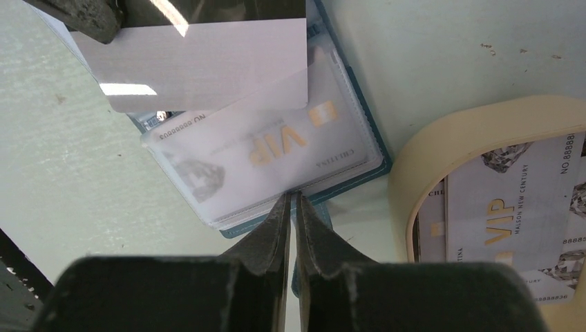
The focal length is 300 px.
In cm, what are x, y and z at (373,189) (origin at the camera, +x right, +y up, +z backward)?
(4.3, -1.3, -16.3)

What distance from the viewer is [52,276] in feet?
0.668

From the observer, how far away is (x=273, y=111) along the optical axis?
0.127m

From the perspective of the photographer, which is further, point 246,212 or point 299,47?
point 246,212

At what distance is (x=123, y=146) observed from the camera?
0.505 ft

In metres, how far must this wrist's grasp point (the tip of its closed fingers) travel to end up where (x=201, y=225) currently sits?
0.064

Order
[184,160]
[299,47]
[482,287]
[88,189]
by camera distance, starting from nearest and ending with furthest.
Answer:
[482,287]
[299,47]
[184,160]
[88,189]

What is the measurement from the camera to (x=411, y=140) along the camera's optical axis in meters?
0.138

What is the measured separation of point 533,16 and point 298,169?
116 mm

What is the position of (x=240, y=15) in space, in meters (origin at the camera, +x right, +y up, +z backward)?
(-0.020, 0.054, -0.107)

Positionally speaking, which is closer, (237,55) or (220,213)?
(237,55)

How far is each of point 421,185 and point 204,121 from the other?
0.093 meters

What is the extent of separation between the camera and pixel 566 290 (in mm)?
170

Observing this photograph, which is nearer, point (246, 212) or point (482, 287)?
point (482, 287)

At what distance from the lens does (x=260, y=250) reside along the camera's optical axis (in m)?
0.080

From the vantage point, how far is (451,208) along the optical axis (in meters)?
0.138

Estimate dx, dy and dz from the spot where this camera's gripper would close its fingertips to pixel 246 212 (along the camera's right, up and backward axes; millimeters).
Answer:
(-23, -7, -3)

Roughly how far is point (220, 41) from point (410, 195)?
0.095 metres

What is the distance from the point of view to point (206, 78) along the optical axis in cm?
11.9

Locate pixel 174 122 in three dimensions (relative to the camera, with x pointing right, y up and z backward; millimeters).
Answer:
(-53, 19, -131)

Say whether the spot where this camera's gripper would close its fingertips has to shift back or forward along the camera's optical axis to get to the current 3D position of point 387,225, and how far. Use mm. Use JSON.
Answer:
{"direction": "forward", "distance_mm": 25}

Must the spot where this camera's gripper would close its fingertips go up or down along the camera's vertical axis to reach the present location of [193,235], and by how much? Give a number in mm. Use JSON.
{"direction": "down", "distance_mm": 26}

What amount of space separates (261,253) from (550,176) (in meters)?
0.133

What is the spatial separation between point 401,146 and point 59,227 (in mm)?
207

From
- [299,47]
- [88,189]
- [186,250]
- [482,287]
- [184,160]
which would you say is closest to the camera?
[482,287]

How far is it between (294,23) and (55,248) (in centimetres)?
20.5

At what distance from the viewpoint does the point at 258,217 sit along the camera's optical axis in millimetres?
155
